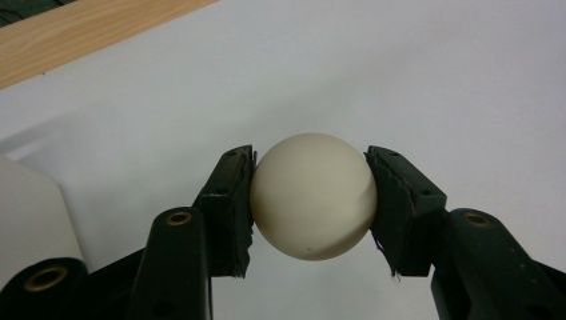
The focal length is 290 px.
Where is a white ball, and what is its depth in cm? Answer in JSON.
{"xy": [313, 190], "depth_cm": 8.2}
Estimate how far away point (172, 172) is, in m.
0.228
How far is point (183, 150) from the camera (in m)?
0.235
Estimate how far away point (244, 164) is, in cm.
9.4
